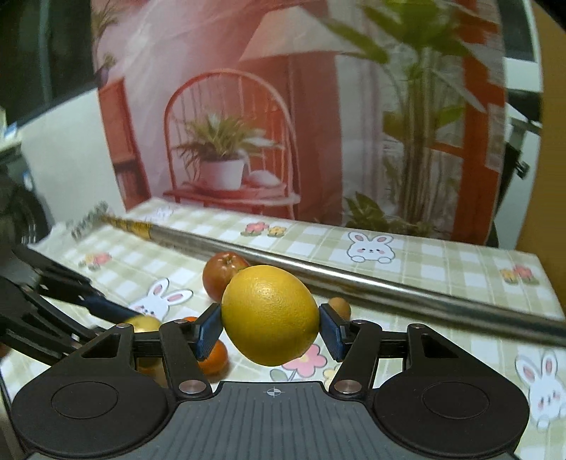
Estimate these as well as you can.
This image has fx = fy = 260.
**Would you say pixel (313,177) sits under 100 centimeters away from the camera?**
Yes

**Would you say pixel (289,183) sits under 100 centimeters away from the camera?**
Yes

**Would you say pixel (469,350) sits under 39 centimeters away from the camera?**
Yes

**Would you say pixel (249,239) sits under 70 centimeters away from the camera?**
Yes

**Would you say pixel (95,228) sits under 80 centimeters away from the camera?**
Yes

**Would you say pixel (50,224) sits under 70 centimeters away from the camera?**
No

